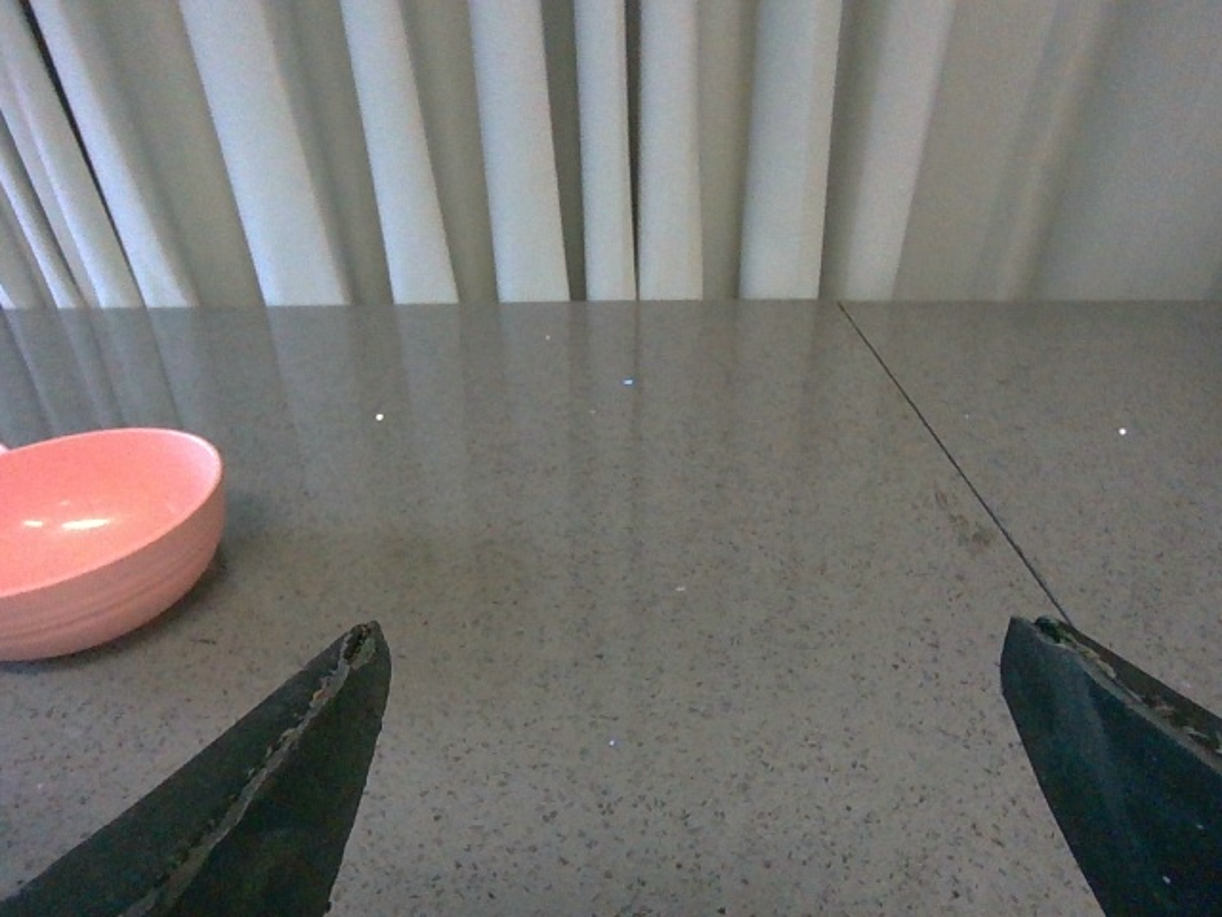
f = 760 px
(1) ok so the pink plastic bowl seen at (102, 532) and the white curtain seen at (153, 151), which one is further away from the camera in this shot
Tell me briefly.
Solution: The white curtain, I'd say.
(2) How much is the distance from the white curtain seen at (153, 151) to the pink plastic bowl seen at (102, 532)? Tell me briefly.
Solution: Roughly 17.9 inches.
